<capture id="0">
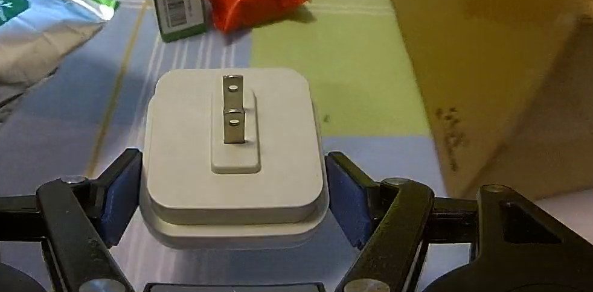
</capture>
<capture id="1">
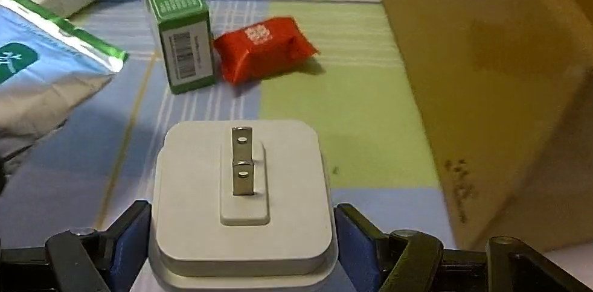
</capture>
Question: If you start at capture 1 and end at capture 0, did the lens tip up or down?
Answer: down

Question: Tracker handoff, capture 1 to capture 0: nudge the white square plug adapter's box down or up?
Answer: up

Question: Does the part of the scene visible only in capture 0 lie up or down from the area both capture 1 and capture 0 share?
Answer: down

